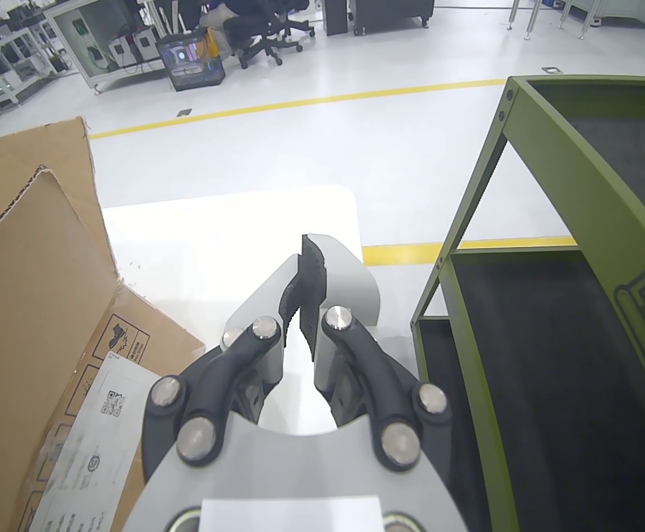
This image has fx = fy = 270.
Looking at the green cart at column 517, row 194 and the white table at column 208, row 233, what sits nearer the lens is the white table.
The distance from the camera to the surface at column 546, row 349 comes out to forty-seven centimetres.
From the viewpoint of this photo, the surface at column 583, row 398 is forty-three centimetres away.
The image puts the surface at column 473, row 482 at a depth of fifty-eight centimetres.
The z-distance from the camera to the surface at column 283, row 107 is one hundred ninety-six centimetres.
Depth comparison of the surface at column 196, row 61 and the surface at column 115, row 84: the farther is the surface at column 115, row 84.
